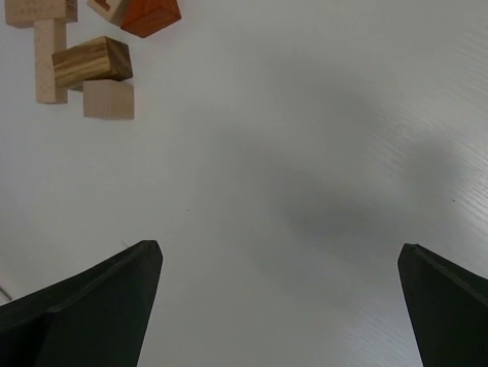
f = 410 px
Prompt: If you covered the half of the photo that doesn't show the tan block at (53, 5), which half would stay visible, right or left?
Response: left

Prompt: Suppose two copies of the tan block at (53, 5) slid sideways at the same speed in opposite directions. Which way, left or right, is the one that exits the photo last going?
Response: right

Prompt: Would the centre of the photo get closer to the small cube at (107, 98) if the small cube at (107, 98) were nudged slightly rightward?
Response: yes

